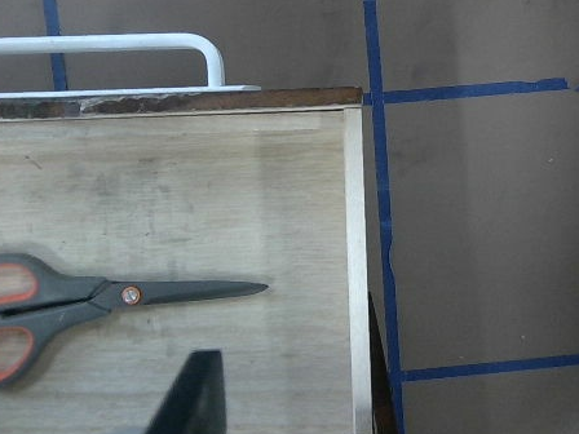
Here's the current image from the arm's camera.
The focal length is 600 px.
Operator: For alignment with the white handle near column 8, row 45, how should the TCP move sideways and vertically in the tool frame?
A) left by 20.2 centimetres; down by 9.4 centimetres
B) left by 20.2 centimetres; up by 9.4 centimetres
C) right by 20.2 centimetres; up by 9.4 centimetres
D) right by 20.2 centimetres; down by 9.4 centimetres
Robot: B
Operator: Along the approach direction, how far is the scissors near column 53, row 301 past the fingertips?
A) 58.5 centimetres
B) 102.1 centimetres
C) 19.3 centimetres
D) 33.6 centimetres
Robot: C
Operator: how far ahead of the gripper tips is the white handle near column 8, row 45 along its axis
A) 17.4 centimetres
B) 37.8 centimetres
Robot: A
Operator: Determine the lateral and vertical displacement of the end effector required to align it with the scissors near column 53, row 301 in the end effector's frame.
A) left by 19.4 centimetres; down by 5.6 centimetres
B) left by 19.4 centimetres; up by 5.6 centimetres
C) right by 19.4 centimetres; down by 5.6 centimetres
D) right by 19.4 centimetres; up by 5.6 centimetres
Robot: A
